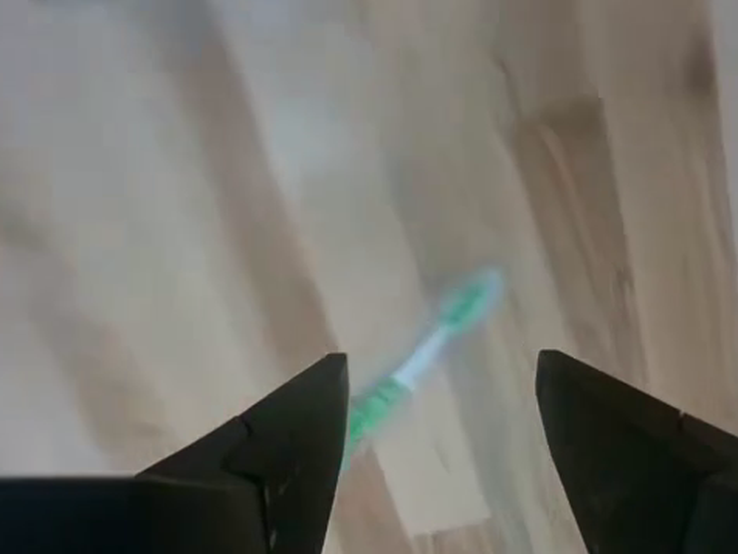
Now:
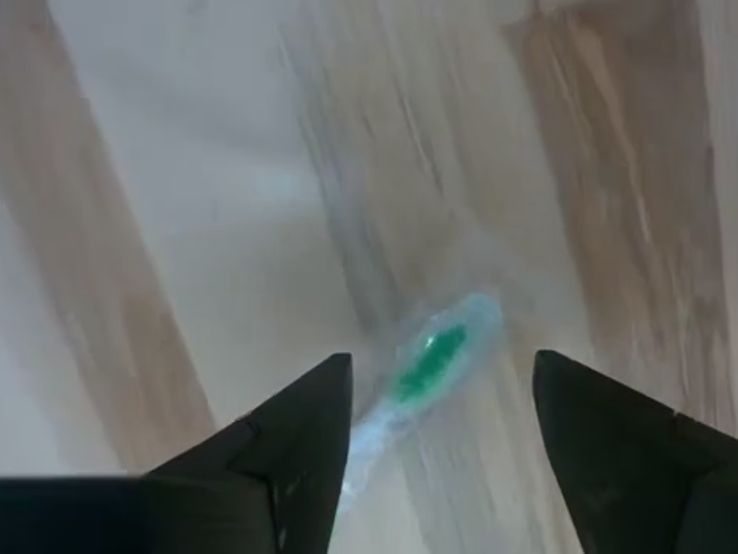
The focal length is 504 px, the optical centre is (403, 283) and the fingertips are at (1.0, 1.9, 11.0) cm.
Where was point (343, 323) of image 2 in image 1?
[411, 282]
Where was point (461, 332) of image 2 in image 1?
[479, 290]
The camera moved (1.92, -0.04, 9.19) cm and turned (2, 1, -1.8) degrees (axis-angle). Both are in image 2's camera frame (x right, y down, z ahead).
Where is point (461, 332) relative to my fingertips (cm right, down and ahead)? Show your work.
Match in image 1: (479, 290)
Lens distortion: small
With the camera's turn undone = (479, 290) rotated by (-2, -1, 1.8) degrees = (470, 310)
Shift in y = 310 - 332 = -22 px
Pixels from centre = 310 - 283 = 27 px
Depth = (focal length * move down - pixels from centre * move ahead) / shift = (504 * (-0.04) - 27 * 9.19) / (-22) = (-20.16 - 248.13) / (-22) = -268.29 / (-22) = 12.2 cm
Right of the camera = (x - centre x) * depth / focal length = (461 - 403) * 12.2 / 504 = 1.4 cm
Down from the camera = (y - centre y) * depth / focal length = (332 - 283) * 12.2 / 504 = 1.2 cm
Offset = (right, down, depth) - fingertips = (1.4, 1.2, 12.2) - (1.0, 1.9, 11.0) = (0.4, -0.7, 1.2) cm
Between the fingers? maybe
